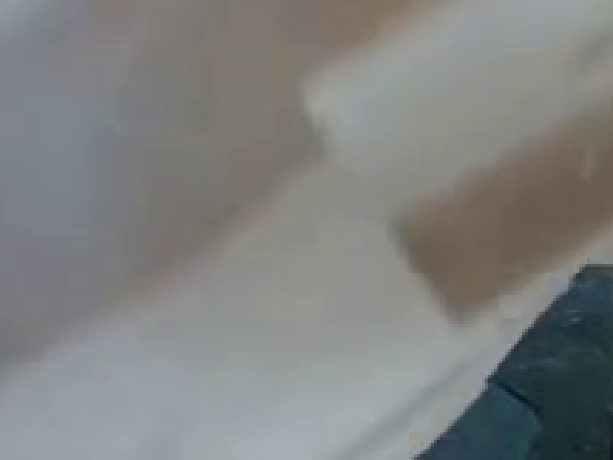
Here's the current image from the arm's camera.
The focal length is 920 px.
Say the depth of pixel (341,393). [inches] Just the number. 5.8
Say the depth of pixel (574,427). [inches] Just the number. 2.6
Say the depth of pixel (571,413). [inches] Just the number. 2.7
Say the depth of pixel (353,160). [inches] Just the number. 5.5
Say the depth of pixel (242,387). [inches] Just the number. 5.9
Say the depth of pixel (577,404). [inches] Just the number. 2.7
